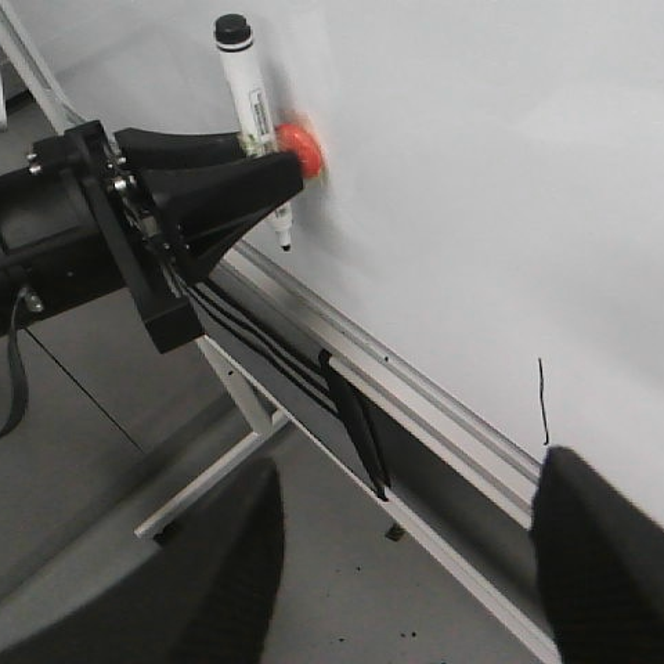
<question>Under 15 centimeters from my fingertips to the marker at pixel (x=234, y=38)? Answer yes or no.</question>
<answer>no</answer>
